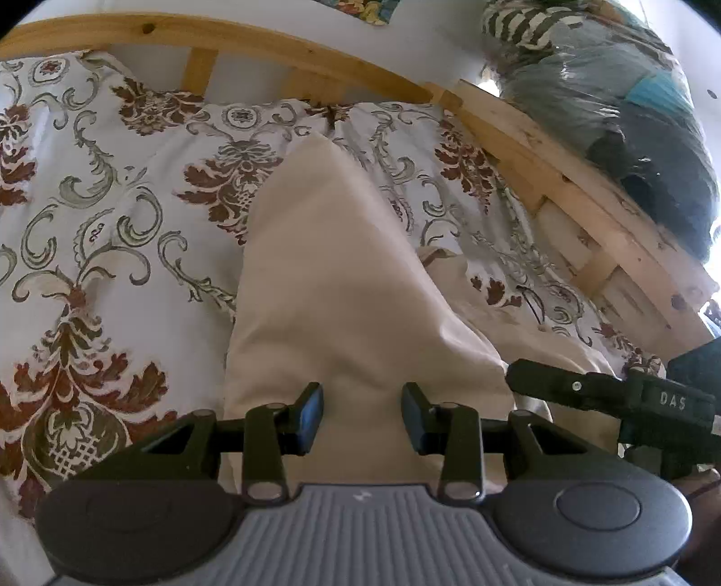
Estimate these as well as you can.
The distance between the lens and the point at <368, 170> is 18.6 inches.
Between the point at <472, 71> and the point at <527, 224>, the lens is nearest to the point at <527, 224>.
In this image, the depth of the point at <585, 279> is roughly 19.9 inches.
A straight line from the point at <368, 170> to the point at <472, 71> would be 22.5 inches long.
The distance separating the point at <527, 224> and the point at <542, 56> is roughly 13.0 inches.
